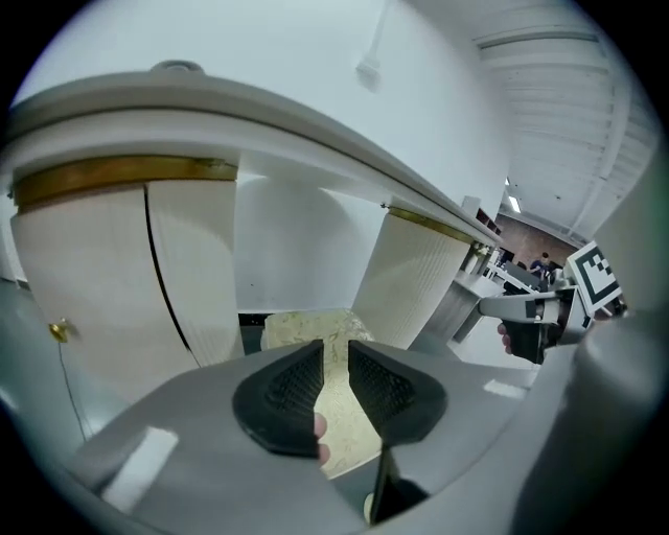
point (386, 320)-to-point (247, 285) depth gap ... 19.5 cm
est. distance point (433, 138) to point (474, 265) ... 127.3 cm
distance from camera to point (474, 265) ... 128.3 cm
